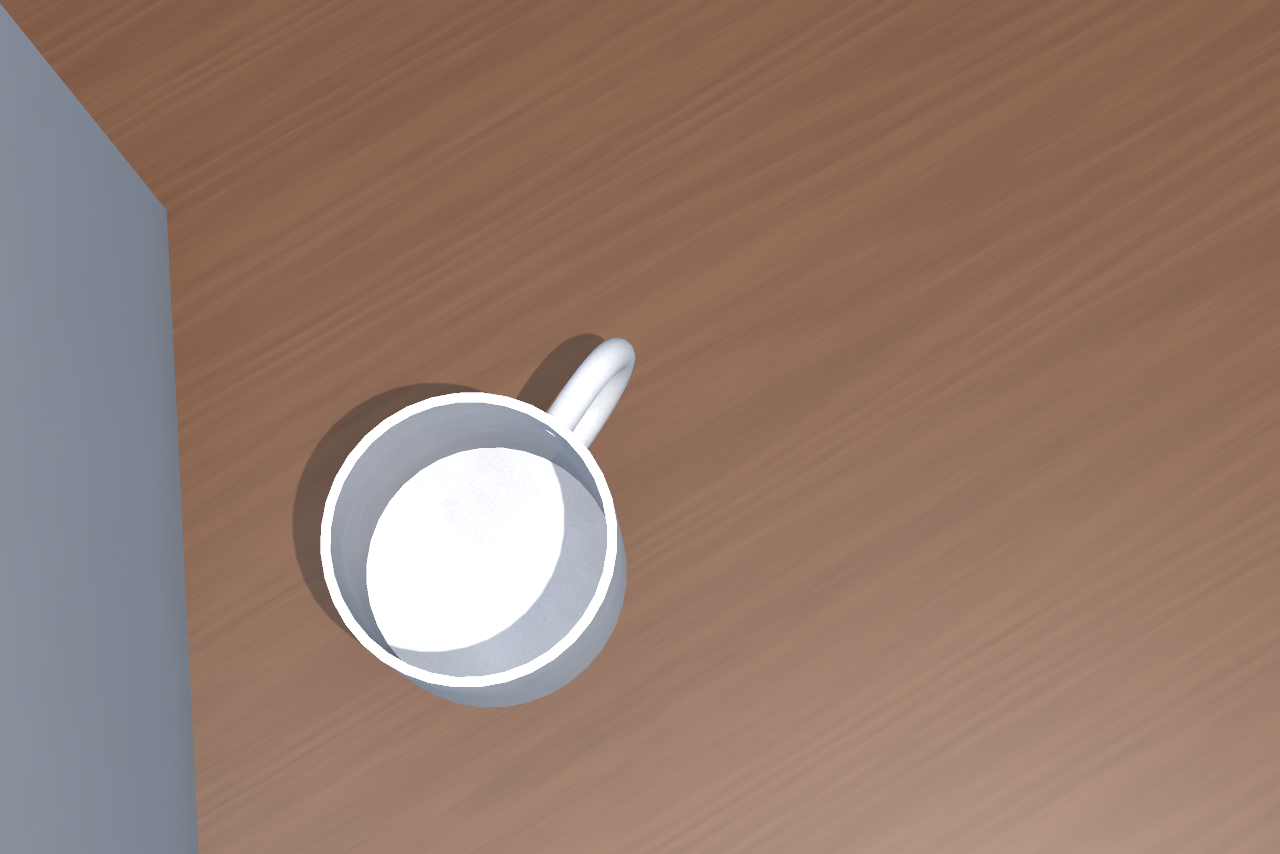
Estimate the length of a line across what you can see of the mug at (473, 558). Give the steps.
Actual size ≈ 9.6 cm
Edge pixels: (468, 704), (479, 392)
Apparent size = √((479 - 468)² + (704 - 392)²) = 312 px
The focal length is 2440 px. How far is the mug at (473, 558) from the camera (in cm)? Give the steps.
Depth = focal length × actual size / apparent size = 2440 × 9.6 / 312 = 75.1 cm
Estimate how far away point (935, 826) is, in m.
0.774
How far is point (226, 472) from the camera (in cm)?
80.2
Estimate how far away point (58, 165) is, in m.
0.675
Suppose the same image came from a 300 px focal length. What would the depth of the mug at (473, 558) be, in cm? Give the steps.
Depth = focal length × actual size / apparent size = 300 × 9.6 / 312 = 9.2 cm
